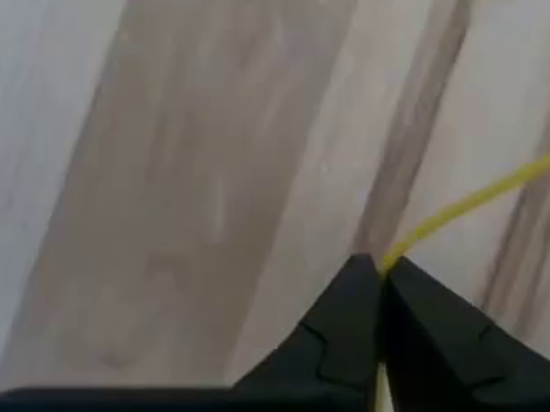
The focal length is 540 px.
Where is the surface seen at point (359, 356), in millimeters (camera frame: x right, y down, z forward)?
(10, 18, 65)

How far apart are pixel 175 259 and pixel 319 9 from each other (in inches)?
2.44

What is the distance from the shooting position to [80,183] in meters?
0.114

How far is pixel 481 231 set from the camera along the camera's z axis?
123mm

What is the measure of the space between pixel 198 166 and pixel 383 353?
53mm

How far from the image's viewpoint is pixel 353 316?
0.076 metres

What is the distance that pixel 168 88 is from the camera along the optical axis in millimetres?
114

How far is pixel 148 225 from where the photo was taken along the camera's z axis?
0.116 metres

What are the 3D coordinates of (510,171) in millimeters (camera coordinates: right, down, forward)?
(56, -8, 122)

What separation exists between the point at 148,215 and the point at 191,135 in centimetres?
1.9

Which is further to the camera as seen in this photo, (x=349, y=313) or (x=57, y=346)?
(x=57, y=346)

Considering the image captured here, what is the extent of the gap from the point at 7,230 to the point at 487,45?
11.1cm

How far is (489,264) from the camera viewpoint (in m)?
0.124

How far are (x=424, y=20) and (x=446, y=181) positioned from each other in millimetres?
37

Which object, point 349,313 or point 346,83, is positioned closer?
point 349,313

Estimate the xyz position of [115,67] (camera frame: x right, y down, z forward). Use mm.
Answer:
(-32, -28, 113)

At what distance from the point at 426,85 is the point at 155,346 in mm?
82

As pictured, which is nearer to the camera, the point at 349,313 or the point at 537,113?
the point at 349,313

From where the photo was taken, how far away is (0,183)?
0.113 meters

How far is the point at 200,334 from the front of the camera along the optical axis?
4.69 inches

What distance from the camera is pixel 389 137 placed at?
0.119 m
